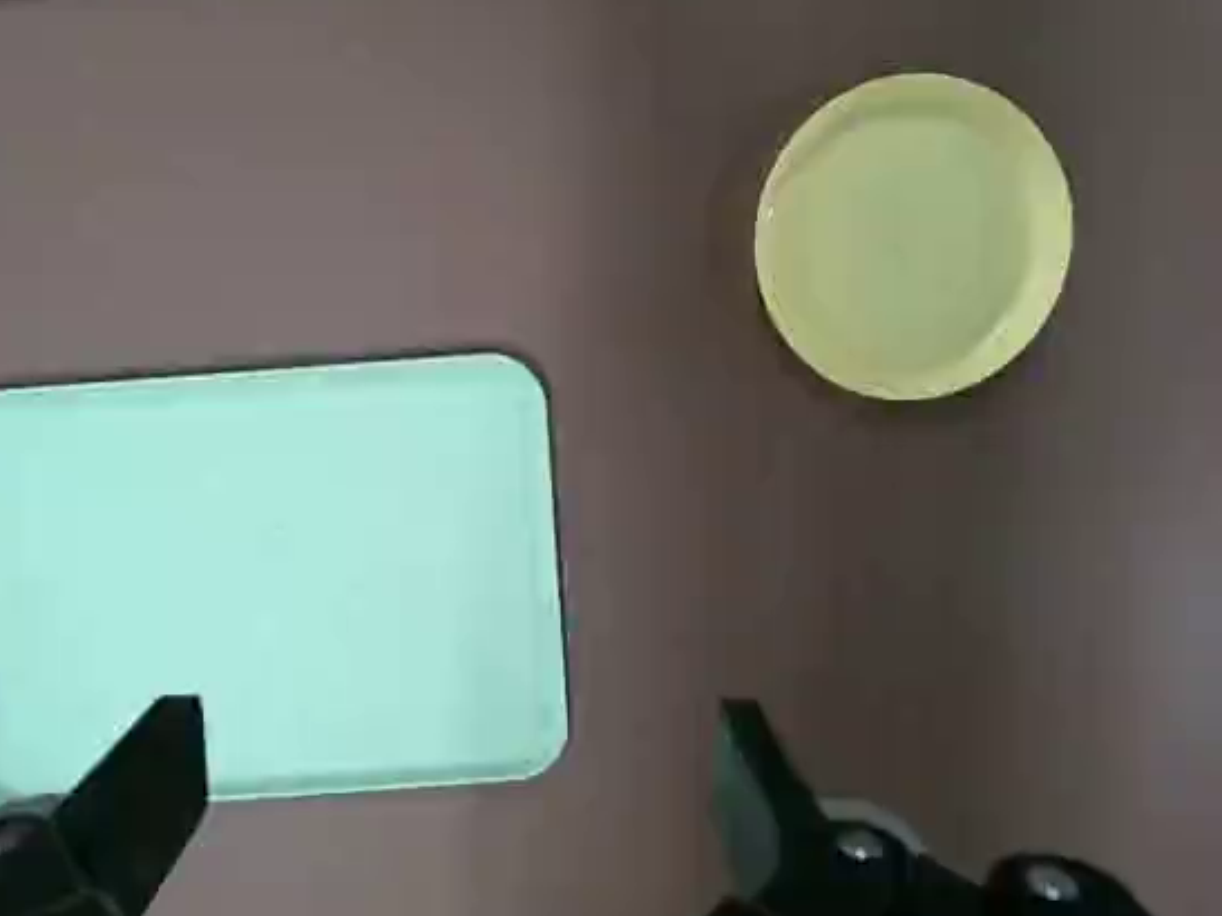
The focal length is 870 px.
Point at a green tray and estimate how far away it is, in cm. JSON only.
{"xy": [311, 546], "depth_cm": 53.2}
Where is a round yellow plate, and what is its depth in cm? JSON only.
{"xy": [917, 206], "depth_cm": 51.2}
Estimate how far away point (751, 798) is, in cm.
11.5
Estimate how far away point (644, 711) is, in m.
0.548
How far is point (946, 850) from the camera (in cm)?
55.9
